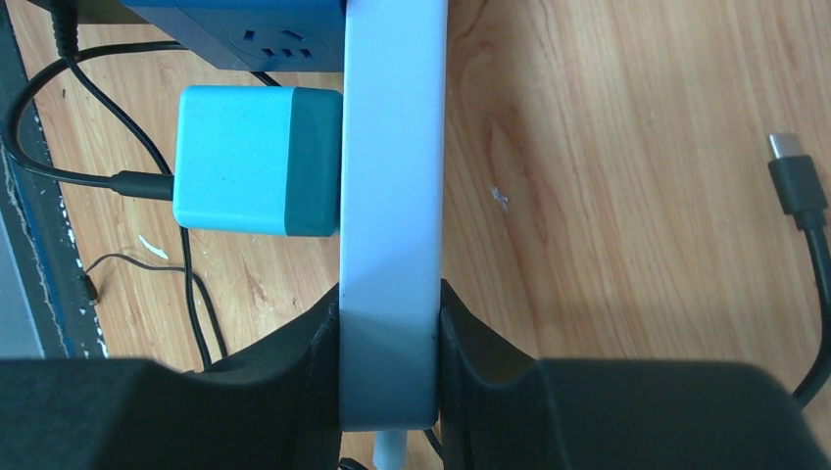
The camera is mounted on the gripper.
<question>is the teal adapter at pixel (258, 139) over 3 cm wide
Return a boolean.</question>
<answer>True</answer>
<question>What's the z-distance of the teal adapter at pixel (258, 139) from the camera? I need it in cm. Tell me briefly.</question>
<answer>Approximately 11.2 cm.</answer>
